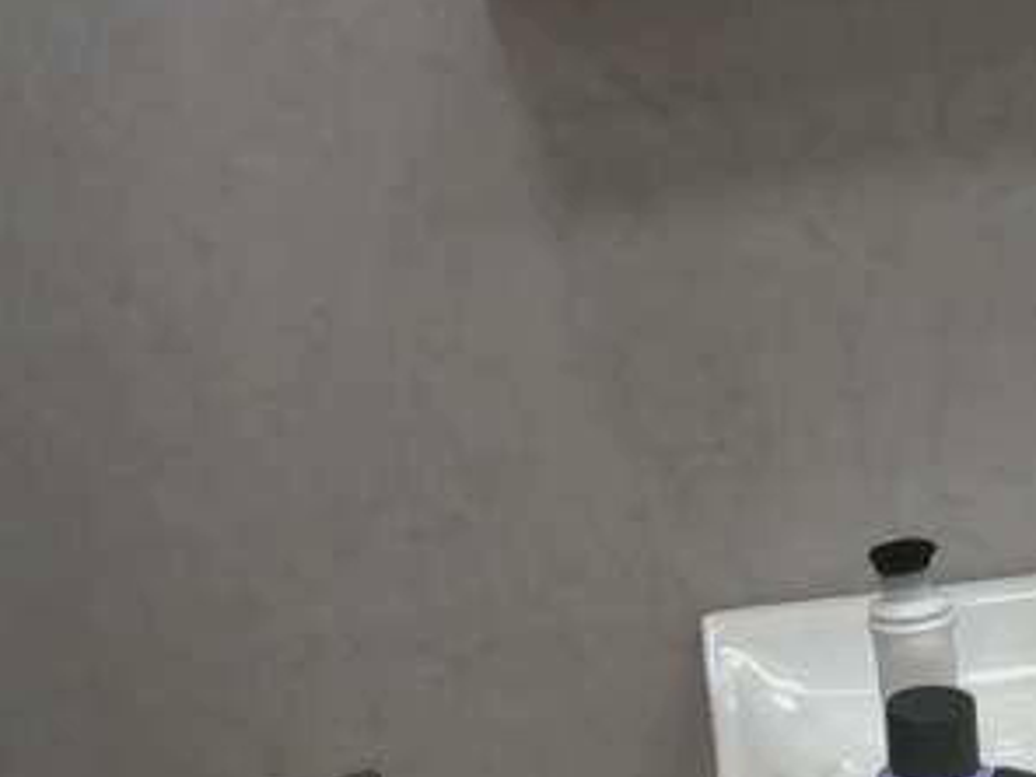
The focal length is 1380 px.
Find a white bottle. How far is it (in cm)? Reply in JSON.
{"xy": [911, 621], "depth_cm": 62.1}
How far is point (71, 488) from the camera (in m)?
0.813
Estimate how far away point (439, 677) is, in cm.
83.6
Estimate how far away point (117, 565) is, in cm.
82.3
